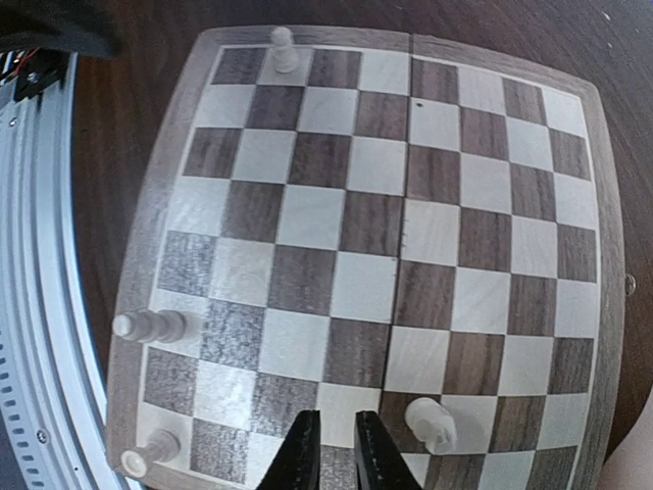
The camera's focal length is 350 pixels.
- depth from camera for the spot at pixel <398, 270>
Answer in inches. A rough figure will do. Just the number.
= 6
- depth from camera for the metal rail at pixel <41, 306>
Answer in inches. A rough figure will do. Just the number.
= 7
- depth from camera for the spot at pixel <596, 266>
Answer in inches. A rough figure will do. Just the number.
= 6
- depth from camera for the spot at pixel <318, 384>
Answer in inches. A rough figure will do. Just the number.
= 6
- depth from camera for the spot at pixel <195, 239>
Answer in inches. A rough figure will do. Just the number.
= 7
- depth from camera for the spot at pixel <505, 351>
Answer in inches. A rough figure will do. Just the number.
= 6
